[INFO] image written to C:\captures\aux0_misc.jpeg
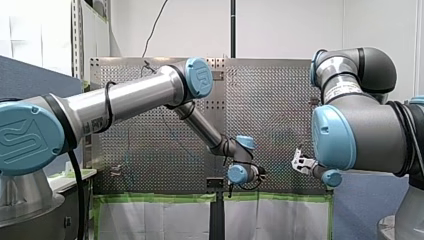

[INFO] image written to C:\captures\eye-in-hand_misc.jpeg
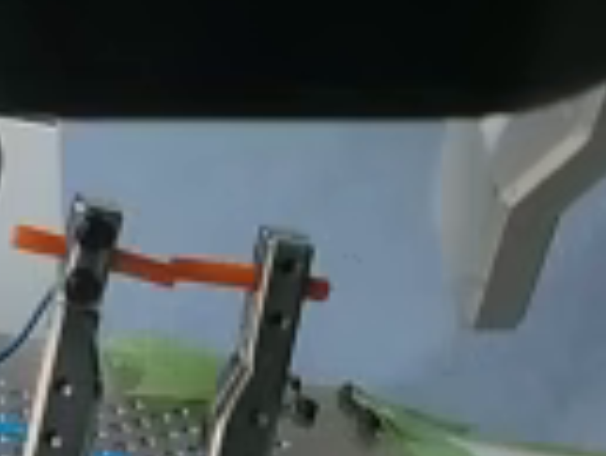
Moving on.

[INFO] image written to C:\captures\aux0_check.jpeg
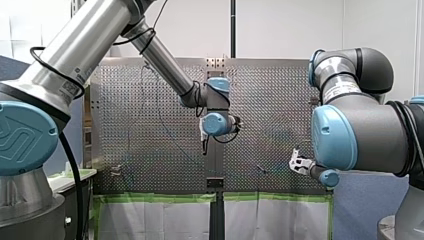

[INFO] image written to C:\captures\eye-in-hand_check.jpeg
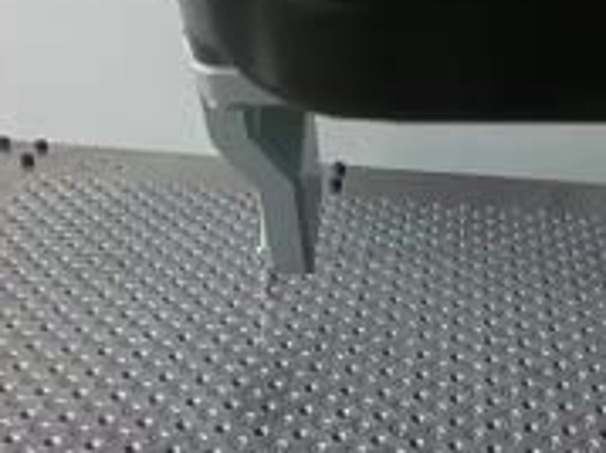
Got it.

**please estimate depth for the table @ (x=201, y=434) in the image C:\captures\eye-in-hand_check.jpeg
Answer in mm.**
Looks like 536 mm.

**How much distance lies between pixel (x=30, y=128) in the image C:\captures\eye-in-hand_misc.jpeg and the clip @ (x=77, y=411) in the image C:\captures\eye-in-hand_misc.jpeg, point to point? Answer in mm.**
It comes to 909 mm.

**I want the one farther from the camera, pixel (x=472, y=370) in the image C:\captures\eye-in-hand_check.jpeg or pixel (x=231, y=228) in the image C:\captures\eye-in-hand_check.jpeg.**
The more distant is pixel (x=231, y=228) in the image C:\captures\eye-in-hand_check.jpeg.

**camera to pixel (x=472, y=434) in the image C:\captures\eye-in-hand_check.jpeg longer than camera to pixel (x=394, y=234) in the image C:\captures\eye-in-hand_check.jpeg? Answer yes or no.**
no

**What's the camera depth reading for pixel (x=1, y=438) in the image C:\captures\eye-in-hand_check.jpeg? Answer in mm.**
It's roughly 534 mm from the lens.

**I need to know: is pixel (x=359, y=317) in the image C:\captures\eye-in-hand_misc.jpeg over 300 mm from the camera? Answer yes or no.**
yes

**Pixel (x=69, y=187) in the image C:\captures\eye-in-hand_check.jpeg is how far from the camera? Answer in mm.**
Close to 797 mm.

